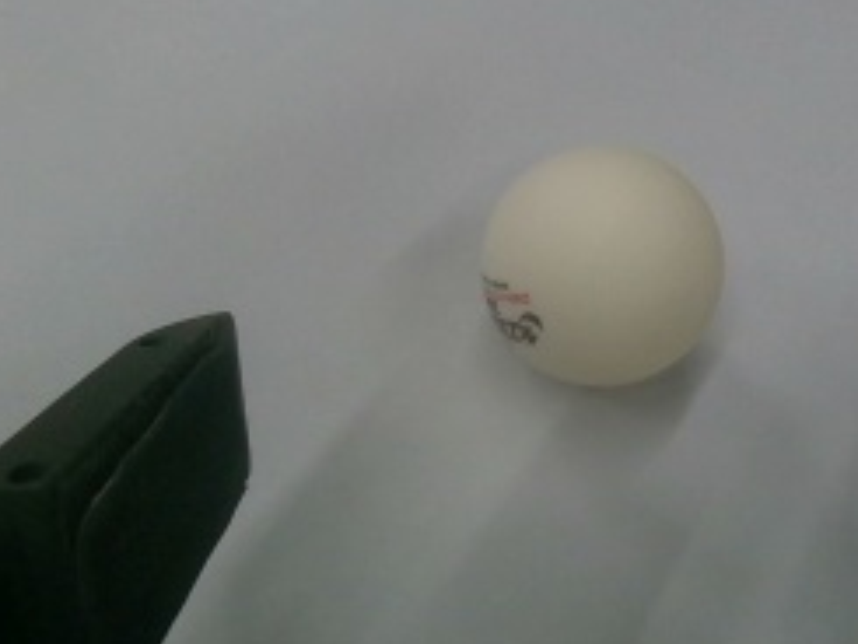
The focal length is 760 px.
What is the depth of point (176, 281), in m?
0.141
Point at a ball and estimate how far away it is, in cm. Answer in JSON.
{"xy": [600, 264], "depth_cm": 11.3}
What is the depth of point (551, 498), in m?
0.125
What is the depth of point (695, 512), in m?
0.126
